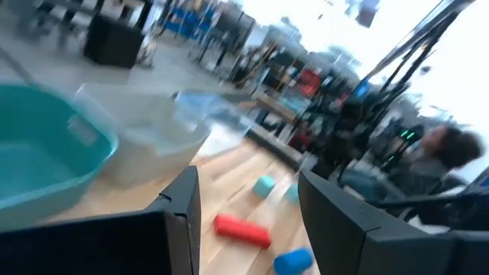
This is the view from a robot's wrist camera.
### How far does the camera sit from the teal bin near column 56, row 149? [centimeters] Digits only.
29.6

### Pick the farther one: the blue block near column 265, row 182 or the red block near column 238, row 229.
blue block

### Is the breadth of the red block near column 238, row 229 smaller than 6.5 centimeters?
Yep

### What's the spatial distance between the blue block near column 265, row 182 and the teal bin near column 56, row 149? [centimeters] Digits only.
34.5

